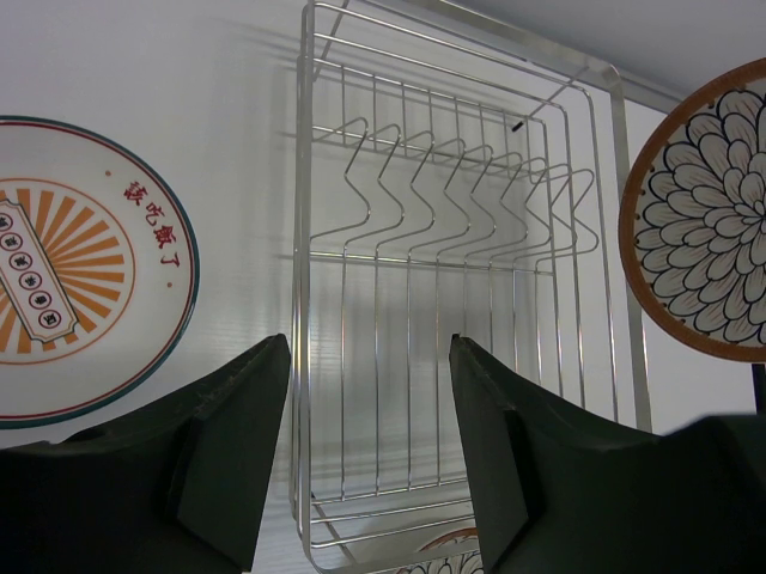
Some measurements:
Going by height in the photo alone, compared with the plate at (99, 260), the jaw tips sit lower.
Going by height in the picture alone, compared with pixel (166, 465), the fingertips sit higher.
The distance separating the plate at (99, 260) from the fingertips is 26.5 cm.
